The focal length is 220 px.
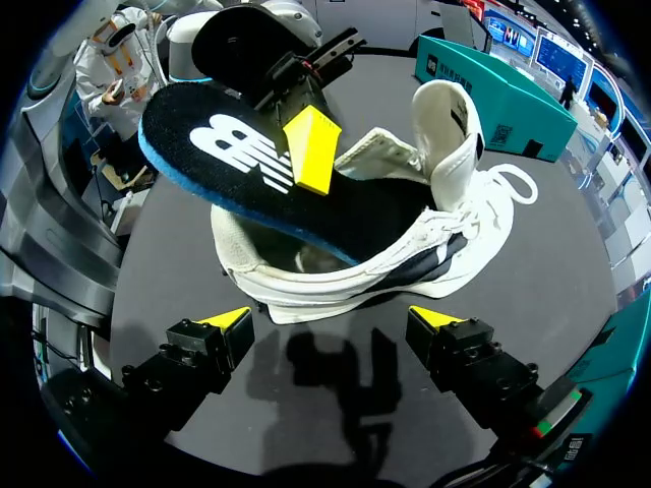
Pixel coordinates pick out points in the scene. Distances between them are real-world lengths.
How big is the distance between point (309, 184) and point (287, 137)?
29 millimetres

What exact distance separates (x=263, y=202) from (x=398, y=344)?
16.8cm

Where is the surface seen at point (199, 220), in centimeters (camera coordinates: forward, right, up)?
(25.4, -17.2, 2.0)

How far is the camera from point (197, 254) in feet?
0.749

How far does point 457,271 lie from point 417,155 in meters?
0.102

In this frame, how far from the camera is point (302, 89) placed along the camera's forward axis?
0.105m

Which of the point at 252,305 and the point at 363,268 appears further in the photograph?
the point at 252,305

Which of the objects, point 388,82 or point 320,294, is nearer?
point 320,294

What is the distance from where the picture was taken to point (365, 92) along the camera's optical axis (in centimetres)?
40.2

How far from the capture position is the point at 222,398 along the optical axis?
14.7 centimetres

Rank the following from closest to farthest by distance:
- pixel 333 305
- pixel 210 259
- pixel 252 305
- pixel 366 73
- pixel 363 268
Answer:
pixel 363 268 → pixel 333 305 → pixel 252 305 → pixel 210 259 → pixel 366 73

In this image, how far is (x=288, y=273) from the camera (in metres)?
0.120

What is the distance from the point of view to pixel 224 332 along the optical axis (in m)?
0.077

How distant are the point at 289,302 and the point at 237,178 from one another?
0.095m

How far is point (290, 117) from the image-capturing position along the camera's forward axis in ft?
0.328

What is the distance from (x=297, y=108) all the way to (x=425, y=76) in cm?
53.7

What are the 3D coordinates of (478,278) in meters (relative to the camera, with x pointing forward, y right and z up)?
(0.189, 0.163, -0.047)

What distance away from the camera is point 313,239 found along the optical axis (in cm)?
9.5

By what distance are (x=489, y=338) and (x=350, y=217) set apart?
0.312 feet

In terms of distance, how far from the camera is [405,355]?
0.533 feet

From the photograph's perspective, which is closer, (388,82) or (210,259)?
(210,259)

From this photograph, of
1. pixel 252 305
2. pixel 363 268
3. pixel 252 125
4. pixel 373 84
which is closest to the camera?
pixel 252 125

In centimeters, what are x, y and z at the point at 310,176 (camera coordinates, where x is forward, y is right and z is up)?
(9.4, -0.8, 2.6)
